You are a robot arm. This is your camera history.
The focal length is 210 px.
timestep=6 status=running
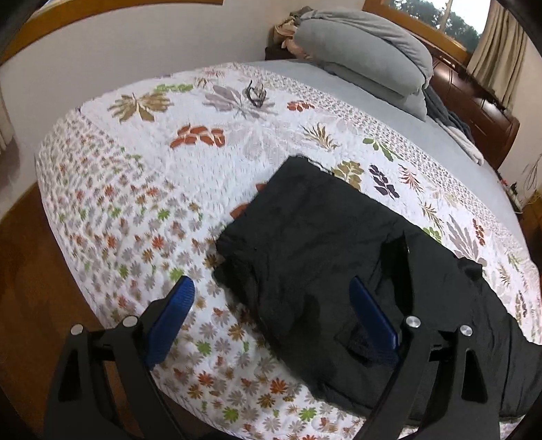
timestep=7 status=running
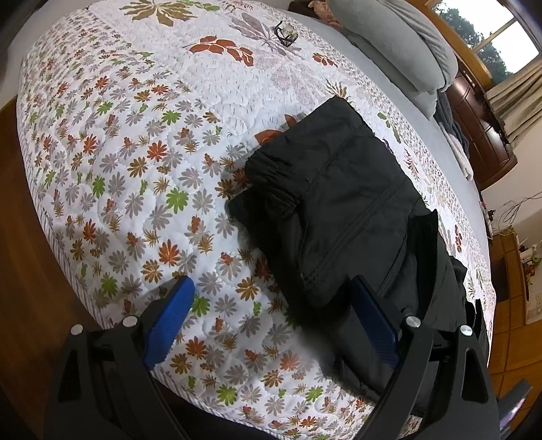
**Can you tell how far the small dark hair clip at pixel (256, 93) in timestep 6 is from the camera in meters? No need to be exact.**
0.45

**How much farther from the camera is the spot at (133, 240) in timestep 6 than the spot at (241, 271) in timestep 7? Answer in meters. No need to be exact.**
0.05

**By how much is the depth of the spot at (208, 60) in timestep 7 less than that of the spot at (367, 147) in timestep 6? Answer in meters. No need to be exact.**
0.27

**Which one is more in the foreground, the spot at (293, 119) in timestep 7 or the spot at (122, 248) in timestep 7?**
spot at (122, 248) in timestep 7

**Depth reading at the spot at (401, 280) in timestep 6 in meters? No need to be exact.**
0.15

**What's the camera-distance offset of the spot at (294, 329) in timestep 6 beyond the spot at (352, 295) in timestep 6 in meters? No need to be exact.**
0.02

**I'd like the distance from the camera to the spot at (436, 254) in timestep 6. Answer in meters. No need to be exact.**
0.18

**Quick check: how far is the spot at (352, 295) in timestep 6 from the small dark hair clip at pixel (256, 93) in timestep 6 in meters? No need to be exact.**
0.49

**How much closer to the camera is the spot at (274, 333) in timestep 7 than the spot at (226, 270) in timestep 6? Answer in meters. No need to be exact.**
0.05

